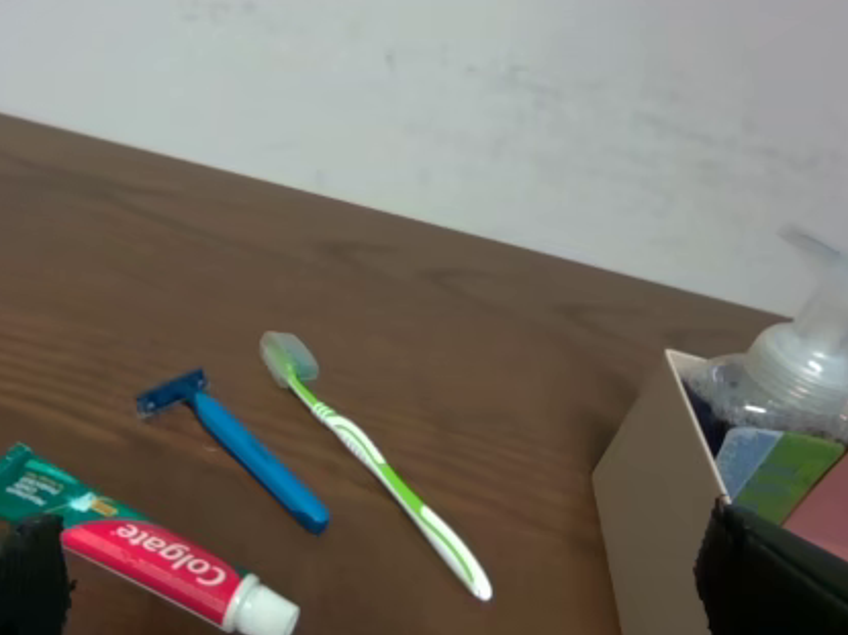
Tracing a straight line with your finger from the soap bottle @ (x=781, y=388) toward the toothpaste tube, do you move right or left?
=> left
Measuring horizontal pixel position from the image's left edge, is the soap bottle @ (x=781, y=388) farther from that edge than the toothpaste tube?
=> yes
